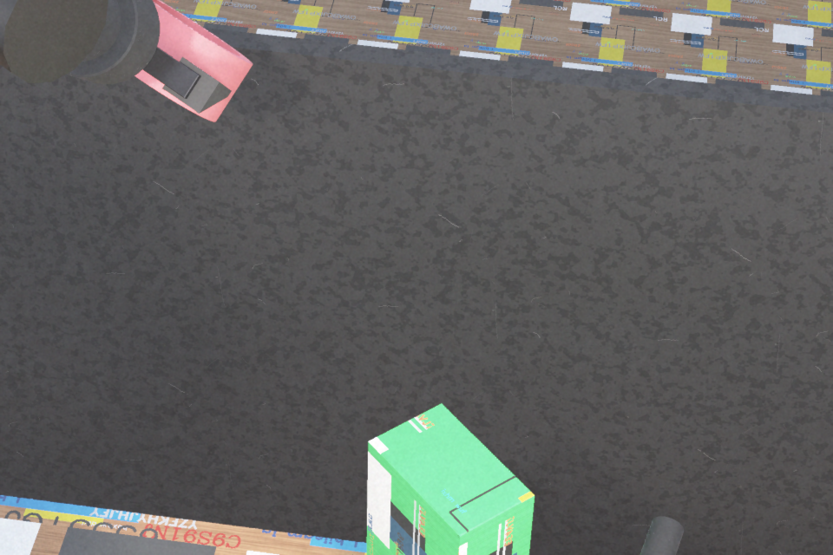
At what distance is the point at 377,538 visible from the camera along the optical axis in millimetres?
1476

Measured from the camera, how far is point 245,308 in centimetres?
181.9

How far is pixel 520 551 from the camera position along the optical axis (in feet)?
4.671

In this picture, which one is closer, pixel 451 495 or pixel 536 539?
pixel 451 495

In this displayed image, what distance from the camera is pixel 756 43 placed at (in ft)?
10.391

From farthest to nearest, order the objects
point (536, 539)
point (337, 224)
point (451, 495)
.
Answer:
1. point (536, 539)
2. point (337, 224)
3. point (451, 495)

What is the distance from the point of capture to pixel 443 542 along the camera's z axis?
1.389 meters

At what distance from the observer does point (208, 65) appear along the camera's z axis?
4.821 ft

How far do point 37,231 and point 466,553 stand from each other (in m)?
0.580

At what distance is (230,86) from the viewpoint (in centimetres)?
149.3

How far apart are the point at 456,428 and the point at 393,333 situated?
0.387 meters

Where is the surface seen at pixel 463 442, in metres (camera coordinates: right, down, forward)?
(0.031, 0.109, 1.424)

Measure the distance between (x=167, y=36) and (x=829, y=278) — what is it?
57.4 cm

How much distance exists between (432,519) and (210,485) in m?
0.624

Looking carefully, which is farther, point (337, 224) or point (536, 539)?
point (536, 539)

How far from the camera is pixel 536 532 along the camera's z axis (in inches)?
77.08

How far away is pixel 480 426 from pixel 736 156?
1.235 feet

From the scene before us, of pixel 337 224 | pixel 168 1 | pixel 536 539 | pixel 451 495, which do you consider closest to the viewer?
pixel 451 495

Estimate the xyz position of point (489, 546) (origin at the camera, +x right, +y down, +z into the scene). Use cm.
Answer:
(4.7, 17.5, 139.6)

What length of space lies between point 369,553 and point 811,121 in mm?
460

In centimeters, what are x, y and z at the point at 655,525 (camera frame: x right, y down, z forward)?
(15.6, 16.2, 140.6)

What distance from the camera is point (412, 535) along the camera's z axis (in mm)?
1426

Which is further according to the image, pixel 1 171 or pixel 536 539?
pixel 536 539
